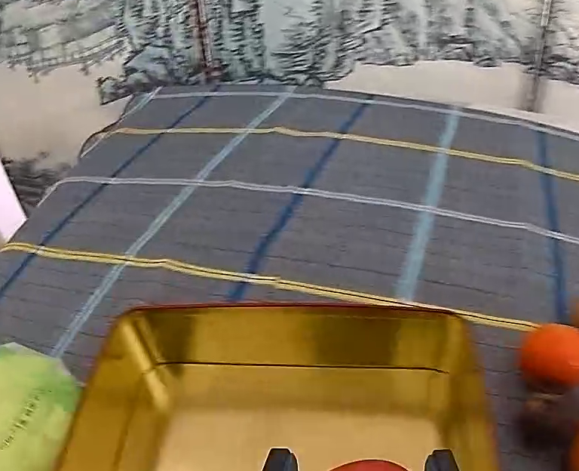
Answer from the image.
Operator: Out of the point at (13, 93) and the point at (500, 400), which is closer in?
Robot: The point at (500, 400)
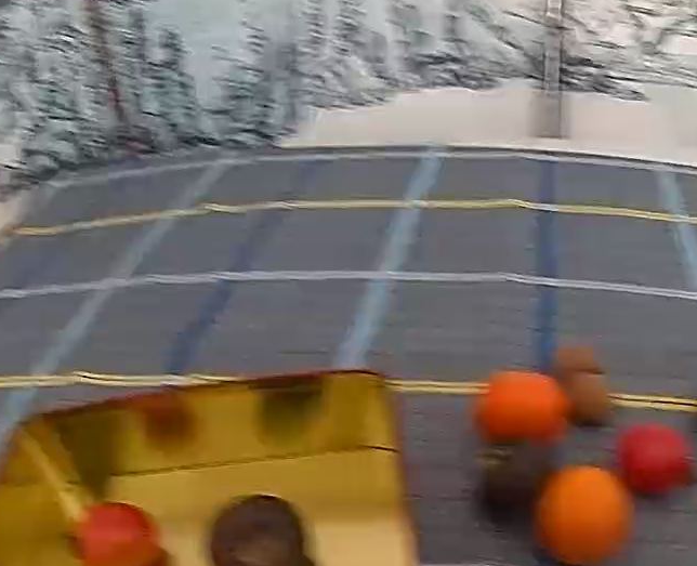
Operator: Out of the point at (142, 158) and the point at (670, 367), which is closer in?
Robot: The point at (670, 367)
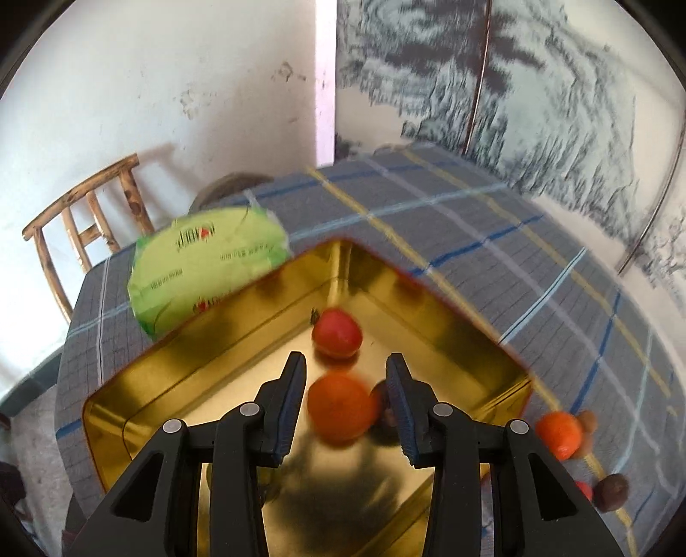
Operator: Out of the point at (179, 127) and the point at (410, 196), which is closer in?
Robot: The point at (410, 196)
